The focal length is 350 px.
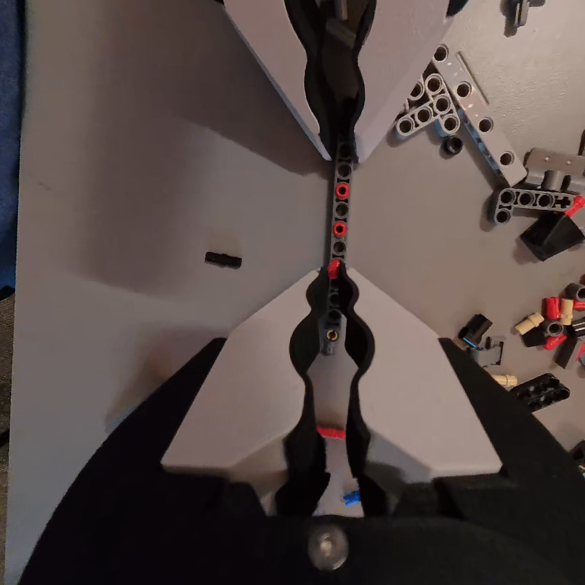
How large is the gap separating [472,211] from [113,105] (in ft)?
0.534

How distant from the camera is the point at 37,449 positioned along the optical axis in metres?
0.218

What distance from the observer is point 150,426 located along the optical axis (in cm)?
7.3

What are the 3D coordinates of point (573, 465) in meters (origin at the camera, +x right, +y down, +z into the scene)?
(0.052, 0.032, 0.057)

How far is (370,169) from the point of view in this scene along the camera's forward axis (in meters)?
0.153

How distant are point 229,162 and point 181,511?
0.139 metres

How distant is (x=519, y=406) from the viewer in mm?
69

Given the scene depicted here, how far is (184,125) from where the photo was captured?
0.161 meters

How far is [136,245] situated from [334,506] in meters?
0.179

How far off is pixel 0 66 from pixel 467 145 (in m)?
0.186

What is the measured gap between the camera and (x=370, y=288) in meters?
0.114

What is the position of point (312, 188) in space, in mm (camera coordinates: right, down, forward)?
(11, -46, 159)

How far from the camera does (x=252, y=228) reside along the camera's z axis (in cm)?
16.7

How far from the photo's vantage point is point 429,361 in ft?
0.271

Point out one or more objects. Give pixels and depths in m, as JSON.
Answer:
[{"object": "beam", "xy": [341, 208], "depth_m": 0.154}, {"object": "black pin", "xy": [223, 259], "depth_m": 0.168}]
